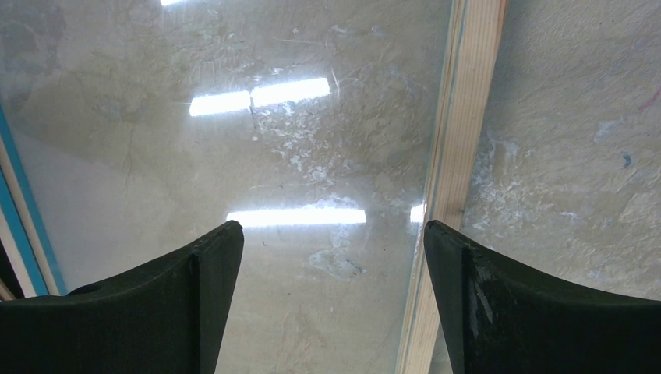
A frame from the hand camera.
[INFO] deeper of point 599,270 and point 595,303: point 599,270
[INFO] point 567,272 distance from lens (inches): 6.9
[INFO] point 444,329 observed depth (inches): 4.9
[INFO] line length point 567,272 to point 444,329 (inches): 3.8
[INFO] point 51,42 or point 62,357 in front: point 62,357
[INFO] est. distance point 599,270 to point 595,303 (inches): 5.8
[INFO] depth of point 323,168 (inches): 7.5
